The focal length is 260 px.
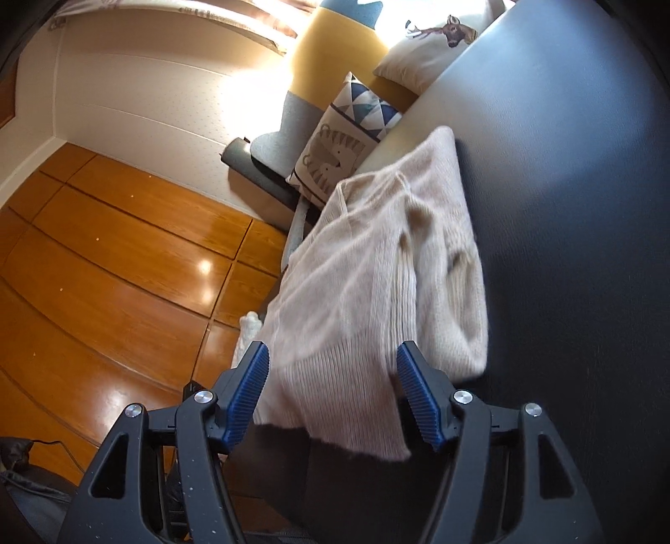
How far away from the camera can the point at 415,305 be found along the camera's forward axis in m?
0.132

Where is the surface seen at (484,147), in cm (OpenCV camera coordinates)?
(12.1, -10.6, 15.8)

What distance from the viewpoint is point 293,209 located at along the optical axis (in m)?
1.282

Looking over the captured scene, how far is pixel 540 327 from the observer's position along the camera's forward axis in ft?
0.288

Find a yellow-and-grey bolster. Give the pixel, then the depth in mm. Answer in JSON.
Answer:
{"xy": [330, 62], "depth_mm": 663}

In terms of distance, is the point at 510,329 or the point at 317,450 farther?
the point at 317,450

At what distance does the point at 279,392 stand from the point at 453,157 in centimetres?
28.2

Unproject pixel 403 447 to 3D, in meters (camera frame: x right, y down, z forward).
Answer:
(0.042, 0.099, 0.125)

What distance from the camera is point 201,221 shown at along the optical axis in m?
1.401

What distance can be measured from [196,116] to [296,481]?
5.140 feet

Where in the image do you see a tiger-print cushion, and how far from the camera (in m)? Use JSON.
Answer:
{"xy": [335, 154], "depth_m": 0.817}

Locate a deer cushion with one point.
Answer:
[431, 45]

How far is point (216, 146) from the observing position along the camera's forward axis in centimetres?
122.3

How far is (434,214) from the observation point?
147 millimetres

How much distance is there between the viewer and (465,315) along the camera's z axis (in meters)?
0.114

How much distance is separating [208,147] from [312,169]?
2.613 ft

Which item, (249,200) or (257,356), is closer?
(257,356)

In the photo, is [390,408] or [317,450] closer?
[390,408]

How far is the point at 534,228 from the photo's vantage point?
10.5 centimetres

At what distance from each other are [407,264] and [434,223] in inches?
1.24
